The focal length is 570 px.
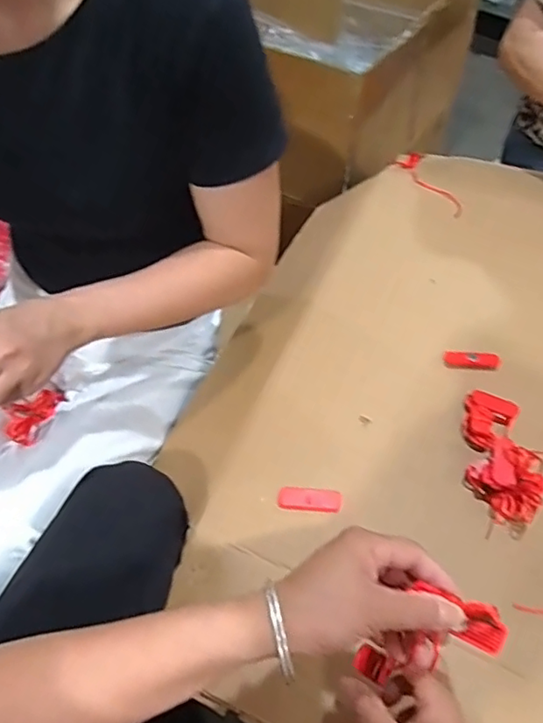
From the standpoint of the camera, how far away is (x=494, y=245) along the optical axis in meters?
0.764

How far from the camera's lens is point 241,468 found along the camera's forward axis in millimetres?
594

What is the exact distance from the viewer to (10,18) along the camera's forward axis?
453 mm

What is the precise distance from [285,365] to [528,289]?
1.064ft

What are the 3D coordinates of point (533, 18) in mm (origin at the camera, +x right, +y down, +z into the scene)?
(372, -486, 810)

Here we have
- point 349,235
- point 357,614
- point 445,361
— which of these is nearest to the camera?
point 357,614

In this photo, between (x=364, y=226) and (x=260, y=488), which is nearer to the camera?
(x=260, y=488)

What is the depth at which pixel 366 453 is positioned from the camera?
0.590 metres

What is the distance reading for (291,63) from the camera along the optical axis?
863mm

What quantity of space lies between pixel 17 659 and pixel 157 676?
0.267 feet

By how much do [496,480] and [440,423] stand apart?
0.089m

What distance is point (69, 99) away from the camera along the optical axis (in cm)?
46.9

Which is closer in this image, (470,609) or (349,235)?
(470,609)

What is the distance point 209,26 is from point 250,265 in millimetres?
223

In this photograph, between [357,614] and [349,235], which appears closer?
[357,614]

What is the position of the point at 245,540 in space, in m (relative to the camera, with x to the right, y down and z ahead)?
(-0.025, 0.172, 0.548)

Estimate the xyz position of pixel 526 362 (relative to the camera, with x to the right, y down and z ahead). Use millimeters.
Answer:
(291, 1, 652)

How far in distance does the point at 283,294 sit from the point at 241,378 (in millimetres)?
156

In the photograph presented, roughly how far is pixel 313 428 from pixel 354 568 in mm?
283

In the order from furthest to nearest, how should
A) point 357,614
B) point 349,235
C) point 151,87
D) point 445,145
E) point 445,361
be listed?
point 445,145
point 349,235
point 445,361
point 151,87
point 357,614

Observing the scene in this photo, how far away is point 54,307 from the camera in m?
0.491

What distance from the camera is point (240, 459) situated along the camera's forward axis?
0.603m

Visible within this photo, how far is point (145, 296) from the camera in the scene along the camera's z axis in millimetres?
528
